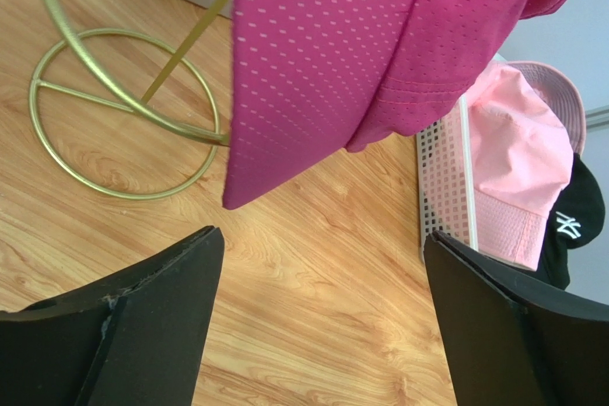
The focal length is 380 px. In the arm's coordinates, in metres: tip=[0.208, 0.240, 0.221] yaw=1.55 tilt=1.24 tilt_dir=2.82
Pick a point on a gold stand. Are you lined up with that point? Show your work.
Gold stand: pixel (33, 86)
Where the gripper would land if lowered straight down: (157, 263)
Error right in the image: about -0.100 m
Error up in the image: about 0.121 m
Image right, in the arm's axes = (cos(yaw), sin(yaw)) = (cos(1.55), sin(1.55)) = (0.021, 1.000)
Image up, in the arm's axes = (-sin(yaw), cos(yaw)) = (-1.000, 0.021)
Move = error right * image right + error up * image up = -0.100 * (0.021, 1.000) + 0.121 * (-1.000, 0.021) = (-0.123, -0.097) m
New position = tip + move = (0.208, 0.240) + (-0.123, -0.097) = (0.085, 0.143) m
Length of the move = sqrt((-0.123)^2 + (-0.097)^2) = 0.157 m
Lined up (within 0.02 m)? 0.157 >= 0.02, so no
